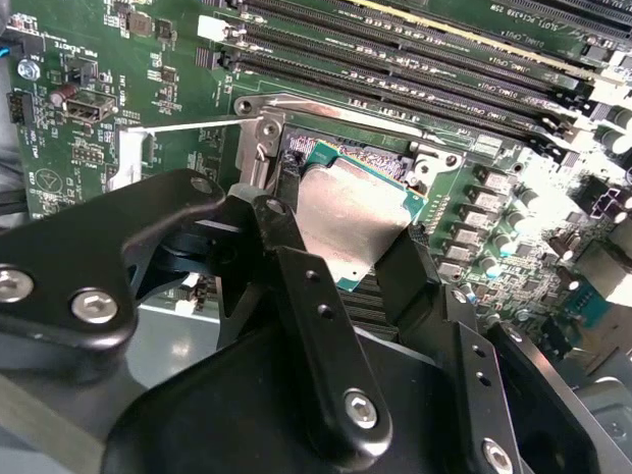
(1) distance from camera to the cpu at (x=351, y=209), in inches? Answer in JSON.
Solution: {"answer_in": 5.7}
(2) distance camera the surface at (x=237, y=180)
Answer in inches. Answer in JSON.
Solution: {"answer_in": 7.4}
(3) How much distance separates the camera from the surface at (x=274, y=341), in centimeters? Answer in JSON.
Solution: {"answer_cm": 7.6}
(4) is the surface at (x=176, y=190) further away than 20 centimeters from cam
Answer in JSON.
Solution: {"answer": false}
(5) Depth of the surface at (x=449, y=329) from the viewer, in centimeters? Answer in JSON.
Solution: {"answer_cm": 10.2}
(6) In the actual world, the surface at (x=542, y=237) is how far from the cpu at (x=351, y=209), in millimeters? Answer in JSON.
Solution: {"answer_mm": 121}
